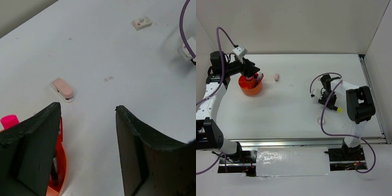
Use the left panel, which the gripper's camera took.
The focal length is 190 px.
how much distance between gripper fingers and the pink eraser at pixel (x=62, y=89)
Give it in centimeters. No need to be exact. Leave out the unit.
29
